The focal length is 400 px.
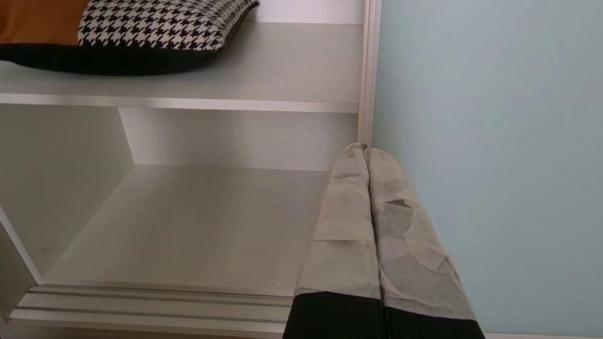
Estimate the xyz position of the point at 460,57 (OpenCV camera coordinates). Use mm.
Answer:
(191, -135, 476)

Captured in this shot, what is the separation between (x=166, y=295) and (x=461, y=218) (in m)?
0.613

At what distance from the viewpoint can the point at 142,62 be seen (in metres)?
0.650

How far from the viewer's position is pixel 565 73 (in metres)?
0.471

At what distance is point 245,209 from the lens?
106.1cm

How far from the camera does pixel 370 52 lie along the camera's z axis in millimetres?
486

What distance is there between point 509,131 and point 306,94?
11.28 inches

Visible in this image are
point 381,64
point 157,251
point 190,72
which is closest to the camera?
point 381,64

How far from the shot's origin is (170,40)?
64.8 cm

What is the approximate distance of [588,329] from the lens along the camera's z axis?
72.1 centimetres

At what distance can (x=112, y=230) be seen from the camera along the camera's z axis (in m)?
0.999

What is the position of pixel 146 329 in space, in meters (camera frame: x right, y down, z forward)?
(-0.316, 0.327, 0.826)

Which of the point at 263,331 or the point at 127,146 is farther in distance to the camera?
the point at 127,146

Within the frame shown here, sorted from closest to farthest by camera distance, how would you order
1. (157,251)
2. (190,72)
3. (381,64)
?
(381,64) < (190,72) < (157,251)

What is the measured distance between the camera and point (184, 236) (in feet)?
3.237

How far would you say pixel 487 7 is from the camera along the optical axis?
1.454ft

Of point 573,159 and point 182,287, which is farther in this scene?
point 182,287

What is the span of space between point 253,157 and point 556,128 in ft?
2.765

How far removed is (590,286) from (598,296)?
0.115 ft

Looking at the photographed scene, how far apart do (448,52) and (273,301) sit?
601 mm

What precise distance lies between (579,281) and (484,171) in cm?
30.5

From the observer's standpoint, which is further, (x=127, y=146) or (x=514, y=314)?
(x=127, y=146)

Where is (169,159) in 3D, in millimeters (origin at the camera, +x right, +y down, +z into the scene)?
(-393, -27, 1222)
